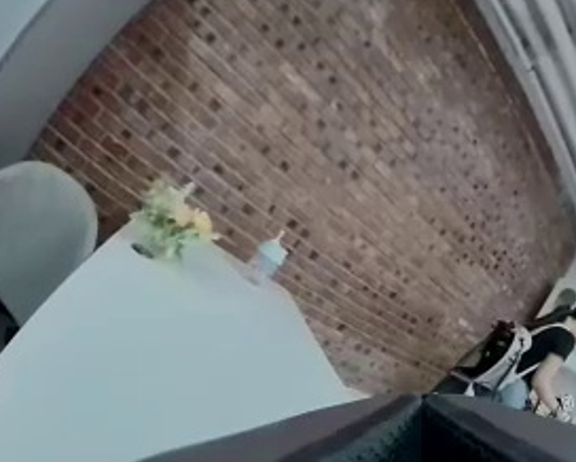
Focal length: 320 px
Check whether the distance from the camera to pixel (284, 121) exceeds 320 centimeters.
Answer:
No
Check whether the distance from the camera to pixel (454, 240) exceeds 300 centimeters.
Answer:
No
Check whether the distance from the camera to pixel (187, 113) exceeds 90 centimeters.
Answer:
Yes
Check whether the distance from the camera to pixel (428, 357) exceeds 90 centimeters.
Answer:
Yes
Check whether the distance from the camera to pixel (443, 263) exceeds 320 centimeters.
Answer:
No
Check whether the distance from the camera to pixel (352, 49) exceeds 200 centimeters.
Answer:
No
